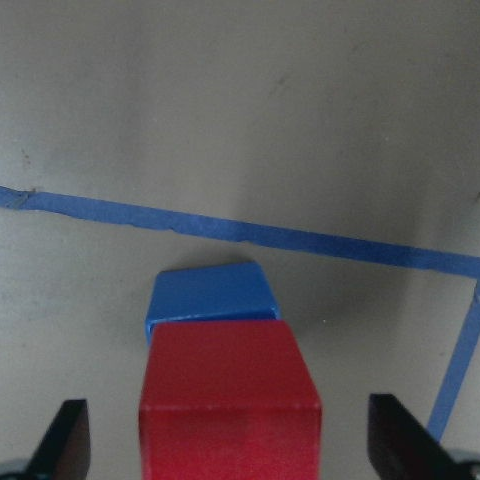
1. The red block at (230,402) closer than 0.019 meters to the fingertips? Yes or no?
No.
